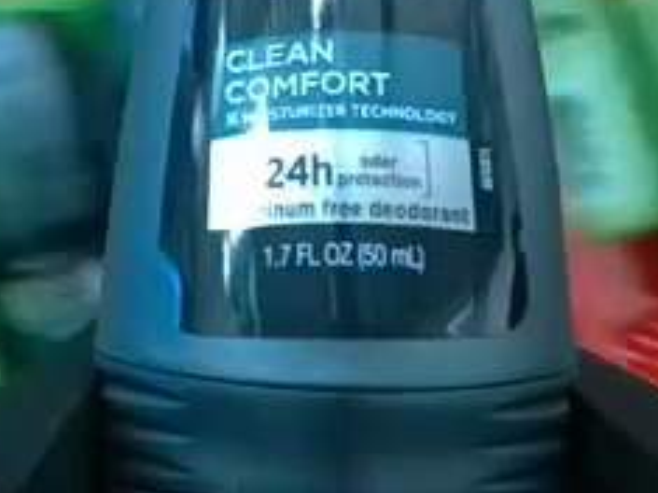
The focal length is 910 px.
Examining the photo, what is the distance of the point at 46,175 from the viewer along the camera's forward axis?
0.18m

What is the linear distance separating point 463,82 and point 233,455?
39mm

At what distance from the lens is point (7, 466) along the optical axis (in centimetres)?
6.8

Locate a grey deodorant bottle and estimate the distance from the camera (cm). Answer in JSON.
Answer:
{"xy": [337, 169], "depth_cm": 8.0}

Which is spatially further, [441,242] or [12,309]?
[12,309]

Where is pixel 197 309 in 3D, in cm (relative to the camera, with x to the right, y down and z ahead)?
(-1.2, 0.6, 8.0)

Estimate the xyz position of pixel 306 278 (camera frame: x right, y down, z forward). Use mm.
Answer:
(-2, 3, 78)

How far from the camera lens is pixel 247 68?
3.26 inches

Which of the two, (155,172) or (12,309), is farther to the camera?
(12,309)

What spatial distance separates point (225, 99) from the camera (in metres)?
0.08

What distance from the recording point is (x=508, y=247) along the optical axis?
8.4 centimetres

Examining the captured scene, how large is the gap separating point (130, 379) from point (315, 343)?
18mm

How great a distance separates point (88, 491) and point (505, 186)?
0.155 ft

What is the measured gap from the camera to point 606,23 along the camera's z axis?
22.7 centimetres

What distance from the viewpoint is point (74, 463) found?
77 mm

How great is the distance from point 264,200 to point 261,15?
18 millimetres

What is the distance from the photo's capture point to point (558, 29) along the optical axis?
8.67 inches
